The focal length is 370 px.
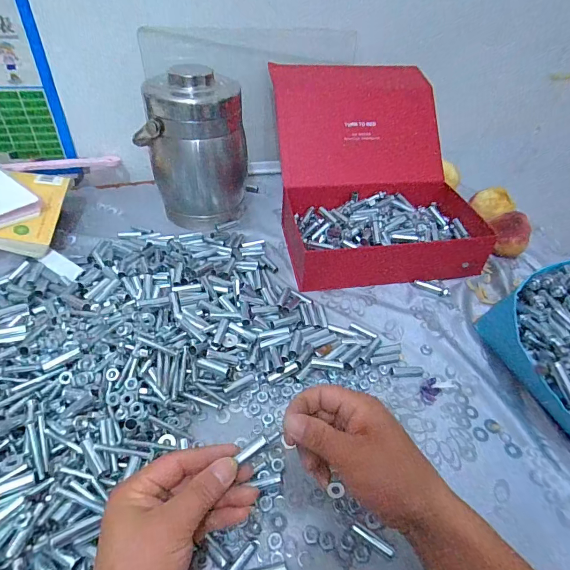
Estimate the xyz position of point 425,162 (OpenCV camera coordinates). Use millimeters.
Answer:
(255, -222, 676)

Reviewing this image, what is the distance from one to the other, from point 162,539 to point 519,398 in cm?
41.2

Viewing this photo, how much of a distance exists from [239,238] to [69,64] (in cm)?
40.8

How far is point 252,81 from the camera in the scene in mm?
756

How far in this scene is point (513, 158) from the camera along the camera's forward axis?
101.3cm

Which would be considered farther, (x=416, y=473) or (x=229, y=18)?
(x=229, y=18)

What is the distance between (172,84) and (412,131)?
0.413 m

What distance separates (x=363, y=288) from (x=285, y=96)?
0.359 meters

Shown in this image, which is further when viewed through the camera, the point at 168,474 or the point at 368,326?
the point at 368,326

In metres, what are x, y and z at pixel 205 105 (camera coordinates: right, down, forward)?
(-0.120, -0.270, 0.561)

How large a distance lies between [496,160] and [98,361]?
1126 millimetres

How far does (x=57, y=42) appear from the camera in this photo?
1.985 feet

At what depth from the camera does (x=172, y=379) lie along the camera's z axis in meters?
0.407

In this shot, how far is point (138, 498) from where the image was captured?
26.4cm

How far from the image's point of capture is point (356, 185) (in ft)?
2.213

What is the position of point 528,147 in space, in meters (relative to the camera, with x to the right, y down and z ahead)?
(0.625, -0.353, 0.958)

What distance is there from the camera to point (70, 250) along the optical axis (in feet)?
1.961

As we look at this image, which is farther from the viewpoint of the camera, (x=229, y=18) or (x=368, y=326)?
(x=229, y=18)

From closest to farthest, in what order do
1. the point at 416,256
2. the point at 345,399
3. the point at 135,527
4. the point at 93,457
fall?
1. the point at 135,527
2. the point at 345,399
3. the point at 93,457
4. the point at 416,256

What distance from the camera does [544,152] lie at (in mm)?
914

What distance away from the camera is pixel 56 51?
24.11 inches

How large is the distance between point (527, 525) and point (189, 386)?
35.8cm

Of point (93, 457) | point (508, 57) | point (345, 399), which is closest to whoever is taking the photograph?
point (345, 399)
